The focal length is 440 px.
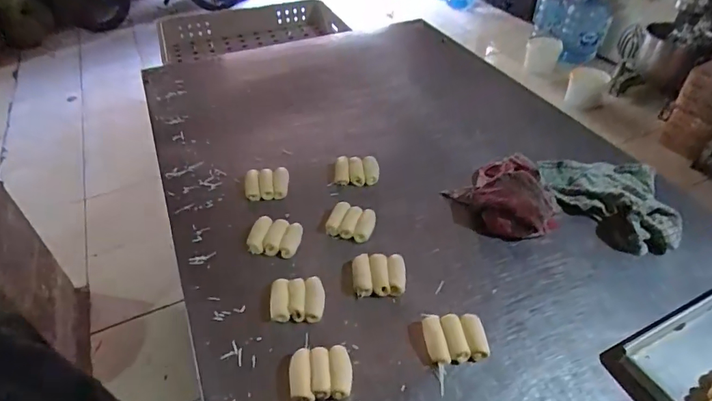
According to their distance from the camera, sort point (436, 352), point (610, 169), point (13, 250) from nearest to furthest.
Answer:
point (436, 352) < point (610, 169) < point (13, 250)

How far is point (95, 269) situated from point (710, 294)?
1999mm

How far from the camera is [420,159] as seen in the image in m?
0.999

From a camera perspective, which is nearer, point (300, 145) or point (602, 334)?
point (602, 334)

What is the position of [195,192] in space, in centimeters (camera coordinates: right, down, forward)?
(-30.6, -1.5, 84.6)

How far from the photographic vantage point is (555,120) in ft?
3.348

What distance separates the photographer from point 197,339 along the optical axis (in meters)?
0.620

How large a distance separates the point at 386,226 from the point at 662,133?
203.9 cm

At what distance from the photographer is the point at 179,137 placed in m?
1.013

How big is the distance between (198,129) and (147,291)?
3.138 ft

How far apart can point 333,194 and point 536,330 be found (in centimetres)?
42.5

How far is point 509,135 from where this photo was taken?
1.071 m

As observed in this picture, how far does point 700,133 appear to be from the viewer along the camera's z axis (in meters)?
2.051

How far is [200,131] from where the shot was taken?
1.034 m

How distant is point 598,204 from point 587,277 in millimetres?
149

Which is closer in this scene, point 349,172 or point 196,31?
point 349,172

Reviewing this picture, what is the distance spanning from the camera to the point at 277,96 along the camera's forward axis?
1225 mm

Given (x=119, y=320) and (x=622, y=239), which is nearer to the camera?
(x=622, y=239)

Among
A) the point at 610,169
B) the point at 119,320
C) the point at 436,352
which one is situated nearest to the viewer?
the point at 436,352

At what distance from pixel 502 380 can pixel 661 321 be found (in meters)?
0.244

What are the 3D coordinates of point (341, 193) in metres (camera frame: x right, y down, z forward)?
(-0.027, -0.013, 0.867)

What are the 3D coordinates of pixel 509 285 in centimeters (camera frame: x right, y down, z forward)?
(23.1, 12.8, 66.8)

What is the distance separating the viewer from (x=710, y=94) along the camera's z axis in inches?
76.81
